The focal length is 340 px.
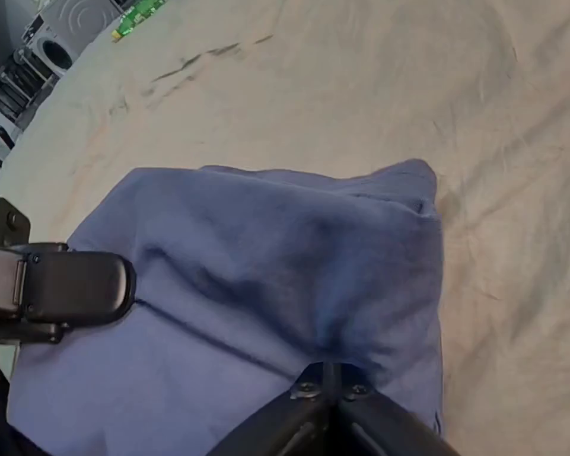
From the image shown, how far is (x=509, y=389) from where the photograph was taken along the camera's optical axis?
0.315 feet

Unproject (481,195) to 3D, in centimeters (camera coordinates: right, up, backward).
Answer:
(8.9, 1.5, -13.5)

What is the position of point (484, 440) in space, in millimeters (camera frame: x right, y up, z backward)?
(70, -80, -92)

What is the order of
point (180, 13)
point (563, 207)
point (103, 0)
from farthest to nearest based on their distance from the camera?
point (103, 0) > point (180, 13) > point (563, 207)

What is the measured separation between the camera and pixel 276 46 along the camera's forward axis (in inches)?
11.08

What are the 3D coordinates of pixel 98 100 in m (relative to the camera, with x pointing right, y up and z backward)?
(-0.320, 0.209, -0.493)

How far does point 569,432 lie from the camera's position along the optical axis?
0.076 meters

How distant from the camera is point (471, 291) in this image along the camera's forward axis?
121 mm

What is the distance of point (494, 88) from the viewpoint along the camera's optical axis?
0.510 ft

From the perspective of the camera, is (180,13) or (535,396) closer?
(535,396)

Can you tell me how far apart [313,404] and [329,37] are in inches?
10.56

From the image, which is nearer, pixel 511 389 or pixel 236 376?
pixel 511 389

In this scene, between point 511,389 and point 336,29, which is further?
point 336,29

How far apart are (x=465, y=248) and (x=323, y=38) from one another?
21.5 centimetres

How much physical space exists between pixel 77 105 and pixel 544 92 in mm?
731

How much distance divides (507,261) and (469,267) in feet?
0.055

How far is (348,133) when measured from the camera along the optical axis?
0.624 ft

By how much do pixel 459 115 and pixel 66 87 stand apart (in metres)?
1.073

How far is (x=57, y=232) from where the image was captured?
13.12 inches

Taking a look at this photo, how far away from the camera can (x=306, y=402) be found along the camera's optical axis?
0.265 ft

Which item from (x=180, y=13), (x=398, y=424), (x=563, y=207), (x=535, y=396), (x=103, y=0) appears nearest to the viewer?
(x=398, y=424)

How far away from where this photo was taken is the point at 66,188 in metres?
0.374
